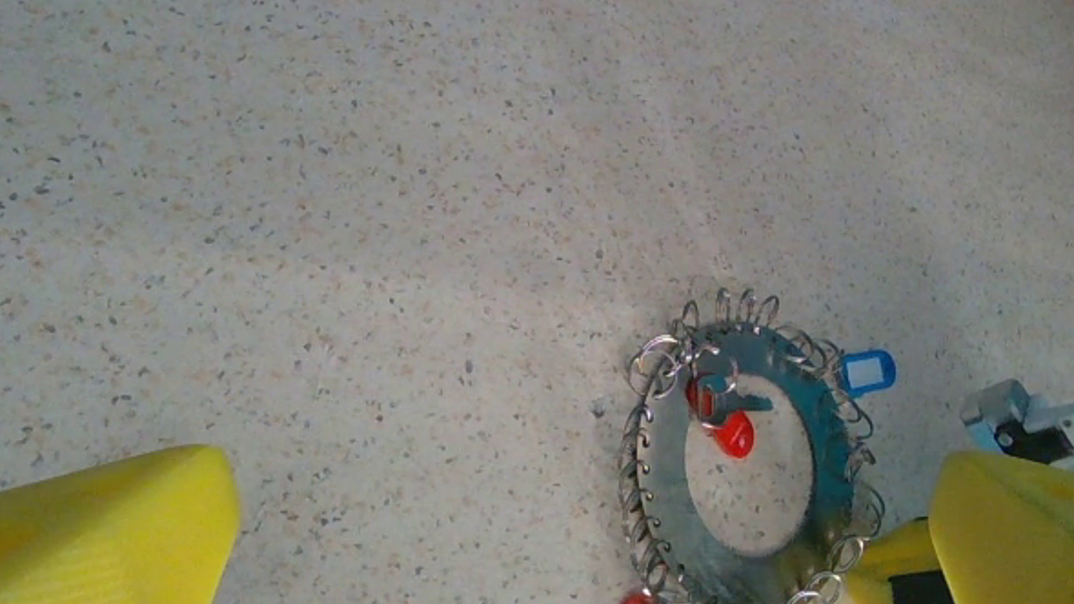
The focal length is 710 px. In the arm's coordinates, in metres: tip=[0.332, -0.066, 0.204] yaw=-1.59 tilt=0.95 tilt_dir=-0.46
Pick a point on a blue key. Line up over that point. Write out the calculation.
Blue key: at (867, 372)
Spot straight below the gripper: (301, 479)
Offset right in the image ≈ 0.299 m
Offset up in the image ≈ 0.063 m
Image right, in the arm's axes = (cos(yaw), sin(yaw)) = (cos(-1.59), sin(-1.59)) = (-0.019, -1.000)
Image up, in the arm's axes = (-sin(yaw), cos(yaw)) = (1.000, -0.019)
Move = offset right · image right + offset up · image up = 0.299 · (-0.019, -1.000) + 0.063 · (1.000, -0.019) = (0.057, -0.300) m
Target = tip + move = (0.332, -0.066) + (0.057, -0.300) = (0.389, -0.366) m
Length of the move = √(0.057² + (-0.300)²) = 0.305 m
Lined up before moving (within 0.02 m)? 0.305 ≥ 0.02, so no
